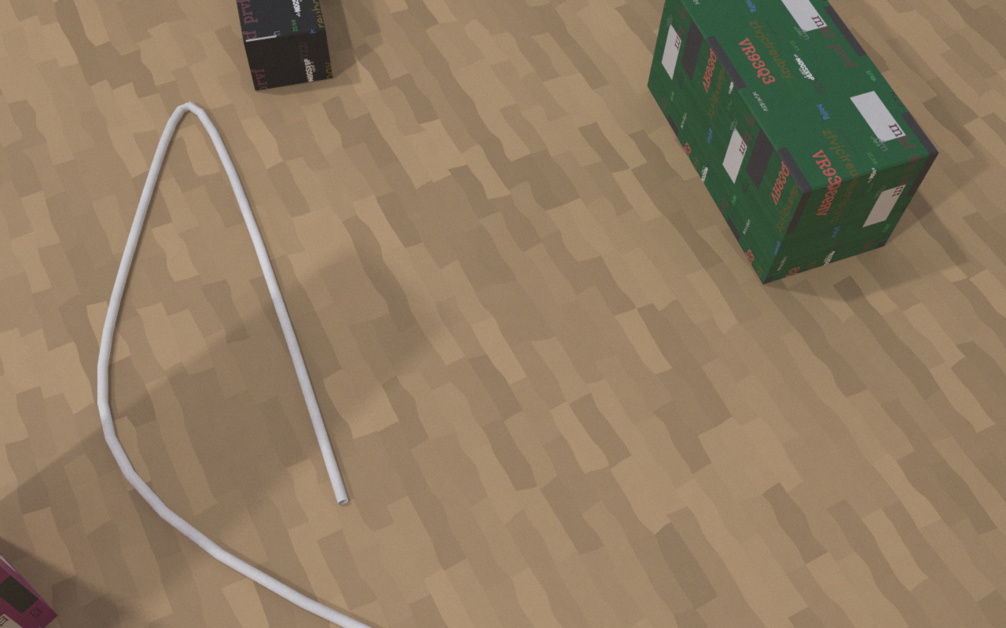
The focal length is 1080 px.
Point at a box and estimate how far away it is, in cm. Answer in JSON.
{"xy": [787, 128], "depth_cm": 48.4}
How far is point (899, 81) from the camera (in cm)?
60.3
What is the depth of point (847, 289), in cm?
53.1
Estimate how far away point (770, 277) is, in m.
0.526
